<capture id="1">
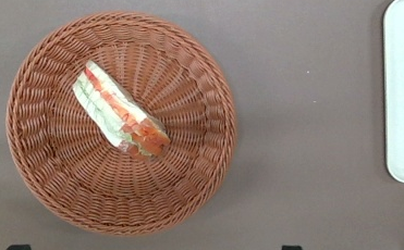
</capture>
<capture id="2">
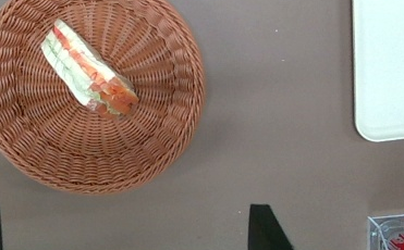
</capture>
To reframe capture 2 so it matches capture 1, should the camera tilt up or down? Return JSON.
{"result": "up"}

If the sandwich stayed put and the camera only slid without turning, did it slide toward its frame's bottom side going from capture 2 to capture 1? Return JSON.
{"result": "no"}

